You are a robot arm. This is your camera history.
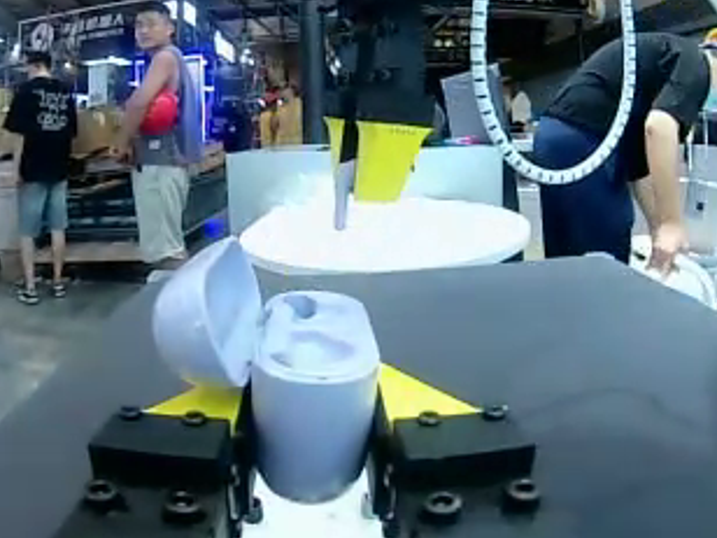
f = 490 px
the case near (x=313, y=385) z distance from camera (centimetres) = 9.1
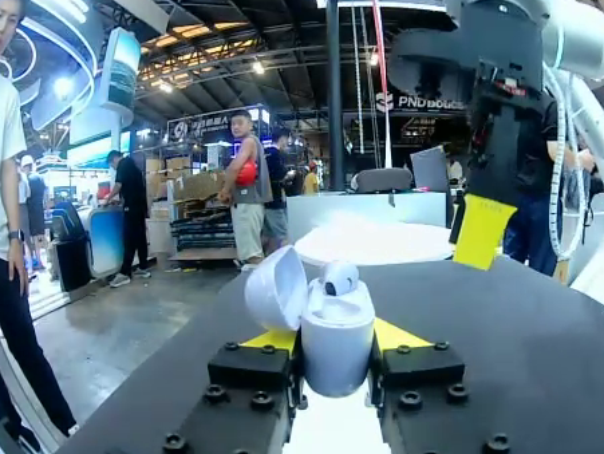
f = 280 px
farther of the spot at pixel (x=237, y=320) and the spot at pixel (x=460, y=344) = spot at pixel (x=237, y=320)
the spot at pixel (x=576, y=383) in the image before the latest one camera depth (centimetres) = 35.5
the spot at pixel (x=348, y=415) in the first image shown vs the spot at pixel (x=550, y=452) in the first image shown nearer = spot at pixel (x=348, y=415) in the first image shown
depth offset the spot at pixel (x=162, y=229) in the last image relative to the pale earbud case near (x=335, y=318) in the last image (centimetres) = 308.7
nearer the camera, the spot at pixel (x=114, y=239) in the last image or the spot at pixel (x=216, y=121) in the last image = spot at pixel (x=114, y=239) in the last image
